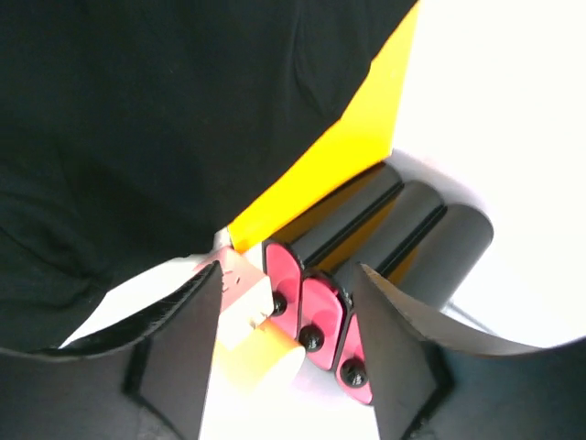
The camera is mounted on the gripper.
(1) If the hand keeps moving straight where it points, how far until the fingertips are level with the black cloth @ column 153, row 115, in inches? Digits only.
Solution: 4.2
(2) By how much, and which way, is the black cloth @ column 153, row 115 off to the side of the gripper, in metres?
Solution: 0.080 left
